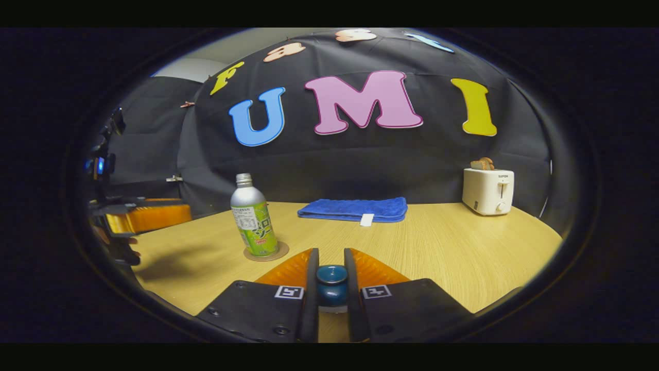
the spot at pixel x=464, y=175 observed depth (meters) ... 0.438
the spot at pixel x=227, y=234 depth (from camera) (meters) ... 0.399
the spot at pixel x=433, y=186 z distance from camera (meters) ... 0.505
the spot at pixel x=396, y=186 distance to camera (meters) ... 0.557
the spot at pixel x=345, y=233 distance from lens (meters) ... 0.393
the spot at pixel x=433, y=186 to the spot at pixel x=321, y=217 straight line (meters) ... 0.419
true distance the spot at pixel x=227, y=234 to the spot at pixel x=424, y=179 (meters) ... 0.675
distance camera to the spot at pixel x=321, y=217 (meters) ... 0.525
